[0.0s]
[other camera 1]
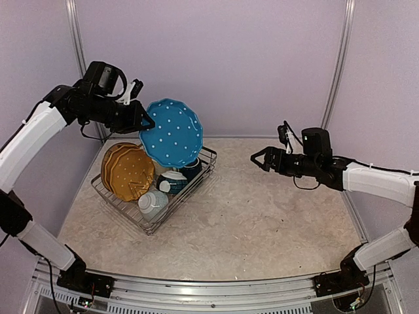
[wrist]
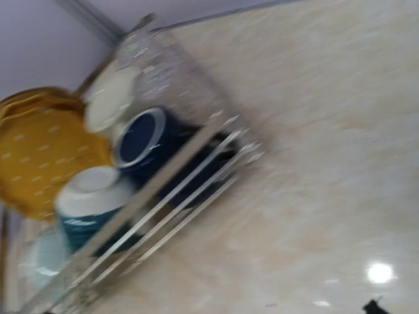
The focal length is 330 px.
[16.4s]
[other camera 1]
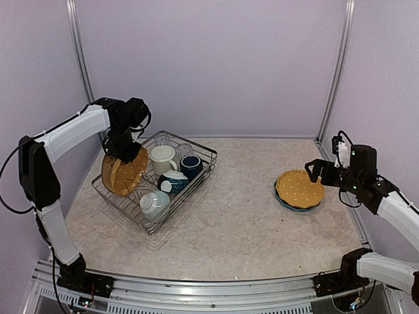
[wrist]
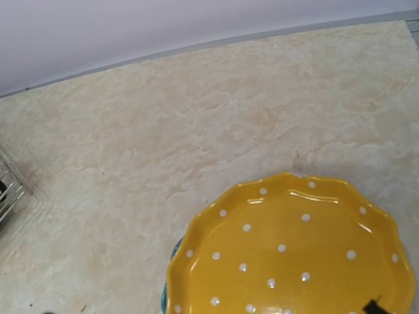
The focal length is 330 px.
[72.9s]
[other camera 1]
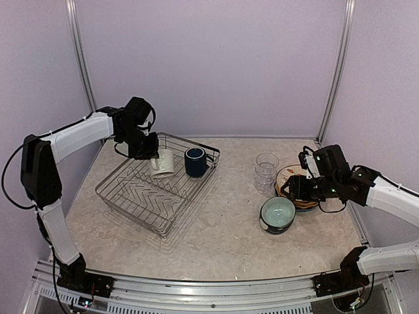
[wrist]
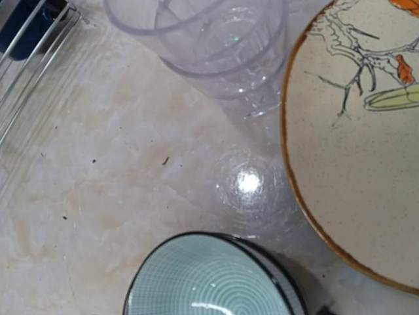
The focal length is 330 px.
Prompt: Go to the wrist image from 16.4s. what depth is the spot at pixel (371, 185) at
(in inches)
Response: around 12.1in

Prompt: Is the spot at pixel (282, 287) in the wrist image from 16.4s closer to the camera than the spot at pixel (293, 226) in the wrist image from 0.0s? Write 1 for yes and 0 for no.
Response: 1

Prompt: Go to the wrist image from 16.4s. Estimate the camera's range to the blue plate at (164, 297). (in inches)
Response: around 10.8in

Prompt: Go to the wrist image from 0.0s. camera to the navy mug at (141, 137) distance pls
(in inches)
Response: around 12.9in

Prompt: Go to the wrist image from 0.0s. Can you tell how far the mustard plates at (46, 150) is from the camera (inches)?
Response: around 17.9in

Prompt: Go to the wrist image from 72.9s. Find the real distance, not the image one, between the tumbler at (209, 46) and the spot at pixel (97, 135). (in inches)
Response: around 7.2in

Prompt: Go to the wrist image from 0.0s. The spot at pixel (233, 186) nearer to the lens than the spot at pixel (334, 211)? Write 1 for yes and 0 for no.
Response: 0

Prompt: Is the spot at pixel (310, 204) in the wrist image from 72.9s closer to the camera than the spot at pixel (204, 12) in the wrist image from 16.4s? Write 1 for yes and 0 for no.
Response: 1

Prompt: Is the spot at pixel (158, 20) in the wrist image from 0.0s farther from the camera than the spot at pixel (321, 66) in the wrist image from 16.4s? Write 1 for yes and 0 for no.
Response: 1

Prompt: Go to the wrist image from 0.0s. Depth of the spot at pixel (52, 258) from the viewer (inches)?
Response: around 14.0in

